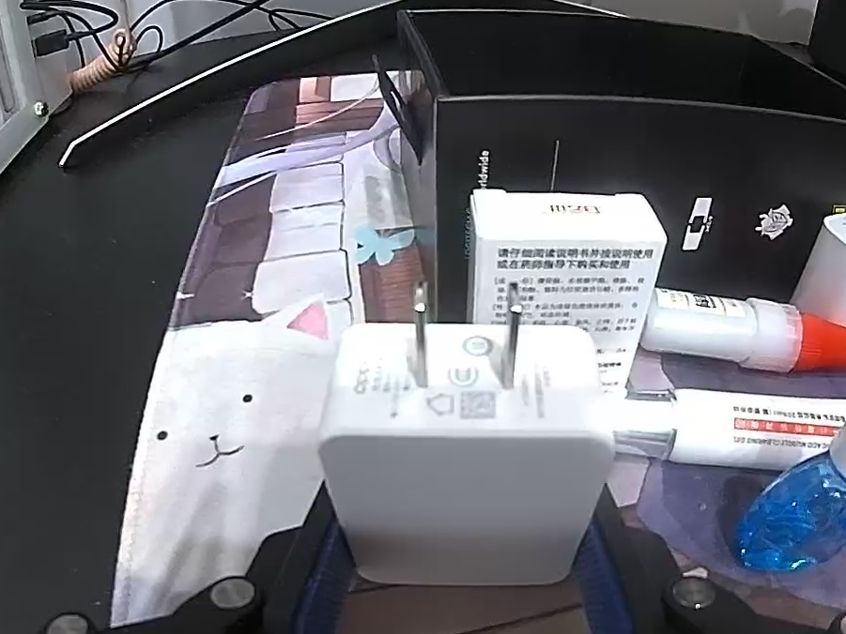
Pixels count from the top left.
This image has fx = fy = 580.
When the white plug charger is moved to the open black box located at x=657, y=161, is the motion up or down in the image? up
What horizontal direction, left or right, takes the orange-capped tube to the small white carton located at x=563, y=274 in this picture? left
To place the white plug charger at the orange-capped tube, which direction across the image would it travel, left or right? right
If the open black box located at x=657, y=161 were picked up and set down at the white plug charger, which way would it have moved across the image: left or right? left
